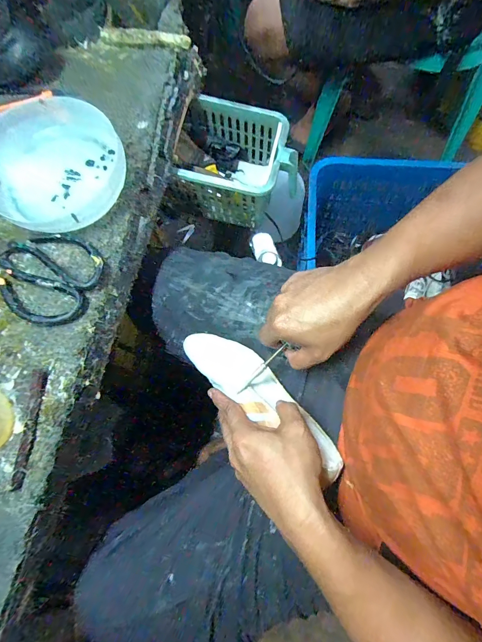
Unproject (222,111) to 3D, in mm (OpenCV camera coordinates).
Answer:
(-24, -330, 548)

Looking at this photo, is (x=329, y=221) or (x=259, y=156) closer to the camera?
(x=259, y=156)

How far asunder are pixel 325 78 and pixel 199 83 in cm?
47.1

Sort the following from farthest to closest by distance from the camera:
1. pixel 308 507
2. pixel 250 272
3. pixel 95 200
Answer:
1. pixel 250 272
2. pixel 95 200
3. pixel 308 507

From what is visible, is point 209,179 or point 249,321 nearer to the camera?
point 249,321

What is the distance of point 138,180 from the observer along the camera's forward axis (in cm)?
42.7

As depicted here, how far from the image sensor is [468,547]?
198 mm

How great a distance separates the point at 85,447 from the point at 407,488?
318 millimetres

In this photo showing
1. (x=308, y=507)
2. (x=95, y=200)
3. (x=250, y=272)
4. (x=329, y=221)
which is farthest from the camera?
(x=329, y=221)

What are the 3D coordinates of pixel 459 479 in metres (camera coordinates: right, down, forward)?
(0.155, 0.112, 0.209)

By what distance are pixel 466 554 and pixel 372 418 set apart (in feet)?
0.396

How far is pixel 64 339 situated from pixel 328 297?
279 mm

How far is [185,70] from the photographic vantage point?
0.505m

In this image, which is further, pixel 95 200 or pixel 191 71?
pixel 191 71

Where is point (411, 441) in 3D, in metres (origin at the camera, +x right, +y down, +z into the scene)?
(0.140, 0.100, 0.250)

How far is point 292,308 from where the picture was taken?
334 millimetres

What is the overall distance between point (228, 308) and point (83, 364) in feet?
0.593

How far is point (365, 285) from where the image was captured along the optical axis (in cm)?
30.8

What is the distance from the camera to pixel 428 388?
248mm

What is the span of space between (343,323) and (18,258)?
14.03 inches

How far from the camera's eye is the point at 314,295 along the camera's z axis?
32.9 cm

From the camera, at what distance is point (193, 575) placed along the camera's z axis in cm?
35.4

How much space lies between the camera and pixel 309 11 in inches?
26.67
